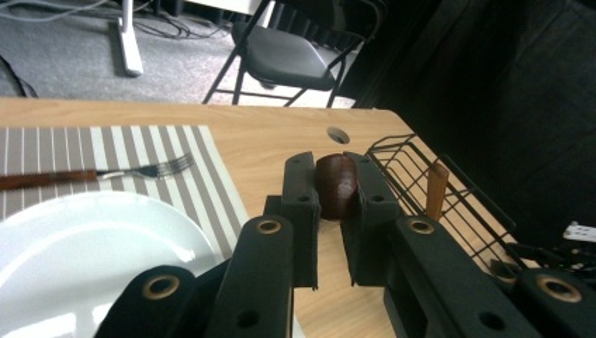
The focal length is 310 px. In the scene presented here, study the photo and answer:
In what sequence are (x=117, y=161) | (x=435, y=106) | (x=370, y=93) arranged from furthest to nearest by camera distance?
(x=370, y=93) → (x=435, y=106) → (x=117, y=161)

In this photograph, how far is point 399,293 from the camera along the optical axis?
72 millimetres

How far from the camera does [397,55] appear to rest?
1548 millimetres

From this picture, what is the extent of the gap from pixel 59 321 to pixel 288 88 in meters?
1.649

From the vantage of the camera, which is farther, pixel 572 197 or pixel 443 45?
pixel 443 45

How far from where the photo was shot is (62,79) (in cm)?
123.8

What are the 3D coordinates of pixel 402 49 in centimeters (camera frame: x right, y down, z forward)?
(53.1, -60.5, 154.3)

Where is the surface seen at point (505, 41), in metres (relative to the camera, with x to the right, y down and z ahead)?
(0.852, -0.525, 1.244)

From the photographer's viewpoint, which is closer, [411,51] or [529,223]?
[529,223]

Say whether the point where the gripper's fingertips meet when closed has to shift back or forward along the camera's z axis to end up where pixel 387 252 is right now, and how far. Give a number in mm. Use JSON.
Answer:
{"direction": "back", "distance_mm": 35}

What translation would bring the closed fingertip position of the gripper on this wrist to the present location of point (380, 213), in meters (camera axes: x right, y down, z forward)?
(0.011, 0.004, -0.037)

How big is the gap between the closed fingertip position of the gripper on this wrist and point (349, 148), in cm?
47.4

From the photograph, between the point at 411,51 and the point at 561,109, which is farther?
the point at 411,51

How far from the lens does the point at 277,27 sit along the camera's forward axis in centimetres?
218.6

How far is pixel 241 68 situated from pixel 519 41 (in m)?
1.102

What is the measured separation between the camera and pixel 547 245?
1174 mm

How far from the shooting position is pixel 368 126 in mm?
671

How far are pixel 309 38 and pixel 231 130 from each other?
2.136m

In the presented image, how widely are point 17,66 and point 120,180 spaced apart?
131.1cm

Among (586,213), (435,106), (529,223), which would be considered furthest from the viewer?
(435,106)

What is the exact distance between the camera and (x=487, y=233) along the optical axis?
563 mm

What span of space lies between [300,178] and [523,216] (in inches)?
58.24

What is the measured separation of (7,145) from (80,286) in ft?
0.617

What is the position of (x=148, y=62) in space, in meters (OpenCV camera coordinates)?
(-0.758, -0.539, 1.534)

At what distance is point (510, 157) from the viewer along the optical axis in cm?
126.0

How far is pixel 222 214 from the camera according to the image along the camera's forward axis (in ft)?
1.210

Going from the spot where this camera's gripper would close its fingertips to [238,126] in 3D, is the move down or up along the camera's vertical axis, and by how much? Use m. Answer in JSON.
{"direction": "up", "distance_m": 0.078}
